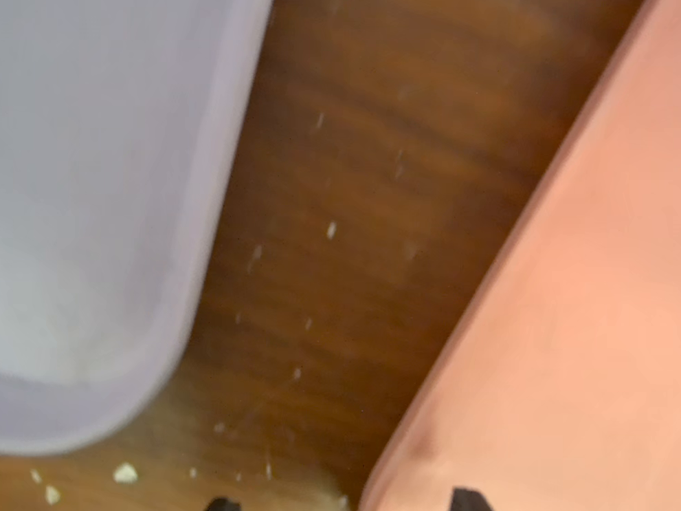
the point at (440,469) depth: 11.6 cm
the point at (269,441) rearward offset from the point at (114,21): 2.1 cm
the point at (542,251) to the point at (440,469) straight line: 5.4 cm
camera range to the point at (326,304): 10.7 cm
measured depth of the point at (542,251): 10.8 cm
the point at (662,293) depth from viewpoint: 11.2 cm
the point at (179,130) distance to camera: 9.6 cm
